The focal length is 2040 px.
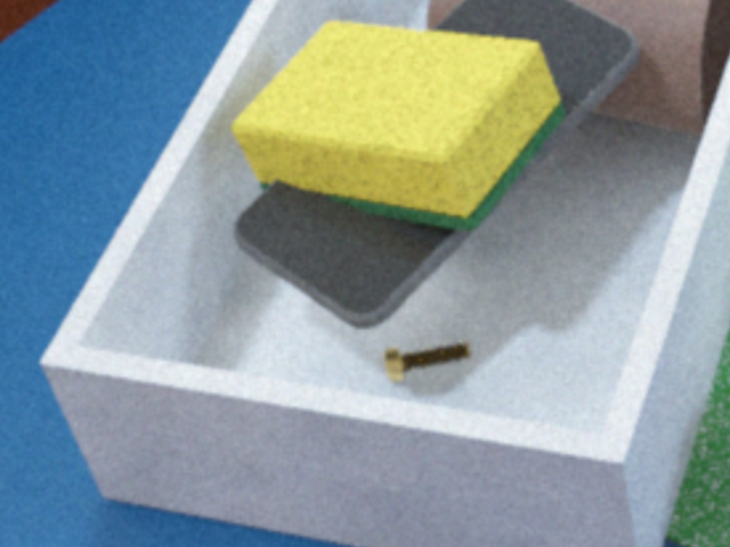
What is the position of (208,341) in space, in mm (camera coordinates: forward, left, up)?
(776, 59, -25)

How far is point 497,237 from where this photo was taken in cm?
78.3

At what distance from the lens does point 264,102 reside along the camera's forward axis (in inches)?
29.23

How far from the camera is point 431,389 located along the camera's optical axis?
0.739 metres

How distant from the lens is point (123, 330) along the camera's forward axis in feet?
2.347

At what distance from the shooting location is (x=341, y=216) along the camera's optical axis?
0.728 metres

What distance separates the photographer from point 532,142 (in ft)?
2.344

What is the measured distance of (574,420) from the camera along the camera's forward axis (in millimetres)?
717

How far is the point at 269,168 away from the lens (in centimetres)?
74.3

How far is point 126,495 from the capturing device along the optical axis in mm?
732
